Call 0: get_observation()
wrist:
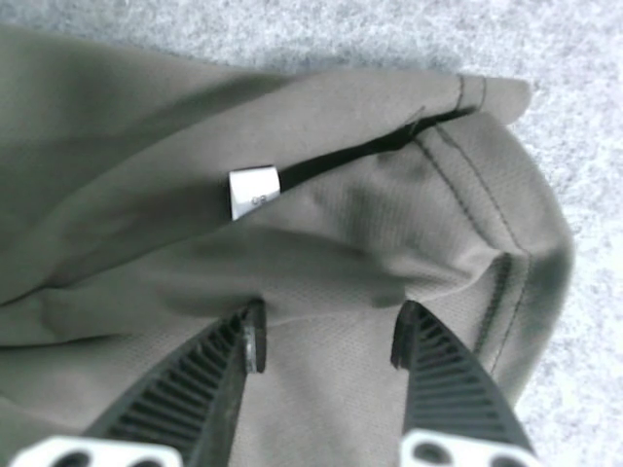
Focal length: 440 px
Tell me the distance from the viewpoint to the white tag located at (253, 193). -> 13 cm
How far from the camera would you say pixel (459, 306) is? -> 14 cm
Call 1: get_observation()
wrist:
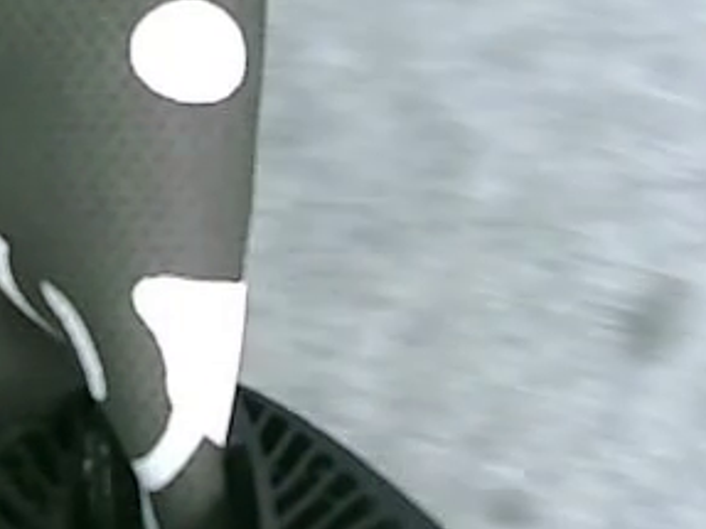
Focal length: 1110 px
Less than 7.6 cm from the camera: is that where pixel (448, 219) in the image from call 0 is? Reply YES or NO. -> NO
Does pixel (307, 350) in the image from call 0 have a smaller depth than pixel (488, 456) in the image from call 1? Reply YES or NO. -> YES
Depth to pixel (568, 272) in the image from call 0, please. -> 13 cm
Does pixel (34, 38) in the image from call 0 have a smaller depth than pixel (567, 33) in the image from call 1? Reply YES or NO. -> YES
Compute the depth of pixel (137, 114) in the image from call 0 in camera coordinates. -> 13 cm
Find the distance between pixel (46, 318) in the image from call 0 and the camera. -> 14 cm
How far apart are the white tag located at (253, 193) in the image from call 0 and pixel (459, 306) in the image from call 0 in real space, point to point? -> 7 cm
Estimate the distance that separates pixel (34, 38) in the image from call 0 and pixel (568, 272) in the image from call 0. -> 18 cm
